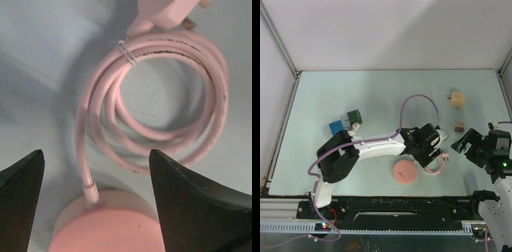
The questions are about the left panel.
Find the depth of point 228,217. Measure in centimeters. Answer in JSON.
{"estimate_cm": 6}
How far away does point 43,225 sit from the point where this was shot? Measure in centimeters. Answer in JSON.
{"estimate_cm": 20}
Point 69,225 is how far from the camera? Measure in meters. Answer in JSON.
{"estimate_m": 0.17}
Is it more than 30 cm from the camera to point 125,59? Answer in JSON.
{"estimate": false}
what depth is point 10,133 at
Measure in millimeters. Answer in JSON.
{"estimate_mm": 166}
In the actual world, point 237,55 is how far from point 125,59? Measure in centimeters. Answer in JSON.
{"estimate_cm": 8}
